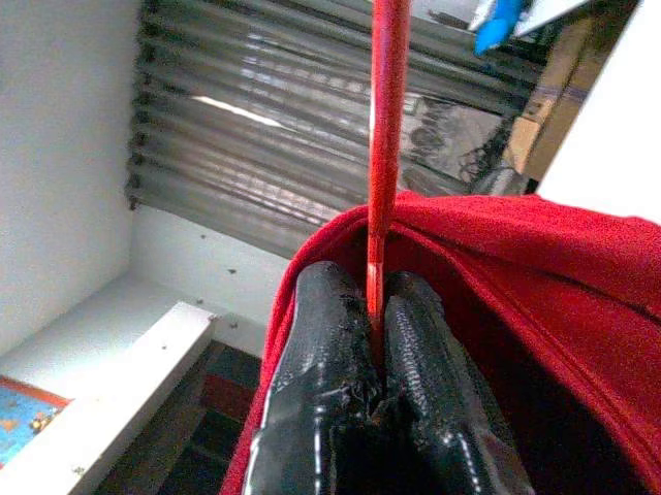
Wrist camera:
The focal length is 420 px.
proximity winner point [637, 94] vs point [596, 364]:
point [596, 364]
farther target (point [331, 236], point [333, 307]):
point [331, 236]
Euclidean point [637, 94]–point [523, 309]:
47.6 cm
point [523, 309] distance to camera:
9.3 cm
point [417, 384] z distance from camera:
6.1 cm
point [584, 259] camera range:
9.7 cm
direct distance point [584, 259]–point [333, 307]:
6.5 cm
